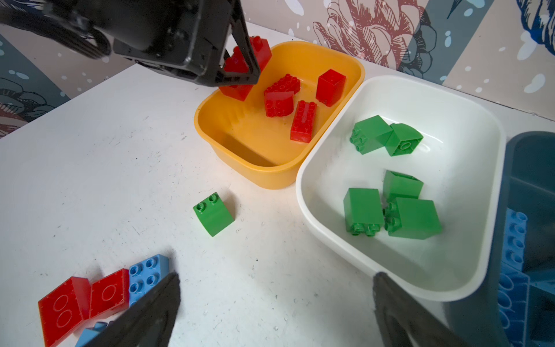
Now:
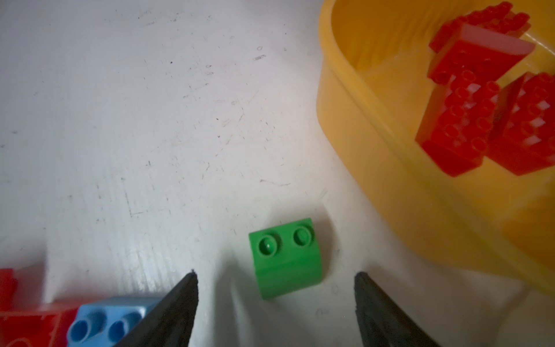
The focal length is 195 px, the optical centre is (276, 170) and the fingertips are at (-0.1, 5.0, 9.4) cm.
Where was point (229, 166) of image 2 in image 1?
[182, 193]
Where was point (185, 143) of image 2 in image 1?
[156, 192]
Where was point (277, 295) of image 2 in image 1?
[216, 233]
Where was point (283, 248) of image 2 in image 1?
[207, 205]
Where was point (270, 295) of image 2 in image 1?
[213, 234]
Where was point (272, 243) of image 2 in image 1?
[202, 205]
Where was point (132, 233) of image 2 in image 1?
[141, 241]
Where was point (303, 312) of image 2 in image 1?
[230, 233]
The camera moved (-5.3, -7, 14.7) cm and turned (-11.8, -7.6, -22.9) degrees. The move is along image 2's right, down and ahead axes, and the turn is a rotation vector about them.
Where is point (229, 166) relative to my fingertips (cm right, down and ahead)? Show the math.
Match in image 1: (182, 193)
Lens distortion: small, but non-square pixels can throw off triangulation
Estimated depth ≈ 13.5 cm
Right of the camera = (x - centre x) · depth / focal length = (229 - 276) · 13.5 / 195 = -3.3 cm
Down from the camera = (y - centre y) · depth / focal length = (166 - 170) · 13.5 / 195 = -0.3 cm
Offset = (right, down, depth) - fingertips = (-3.3, -0.3, 13.5) - (-0.1, 5.0, 9.4) = (-3.2, -5.3, 4.1) cm
Would closing now pinch that exact spot? no
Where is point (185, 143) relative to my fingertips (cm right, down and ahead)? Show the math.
Match in image 1: (156, 192)
Lens distortion: small, but non-square pixels can throw off triangulation
Estimated depth ≈ 14.1 cm
Right of the camera ≈ -6.6 cm
Down from the camera ≈ -1.8 cm
Offset = (right, down, depth) - fingertips = (-6.6, -1.8, 14.1) - (-0.1, 5.0, 9.4) = (-6.5, -6.8, 4.7) cm
Would closing now pinch that exact spot? no
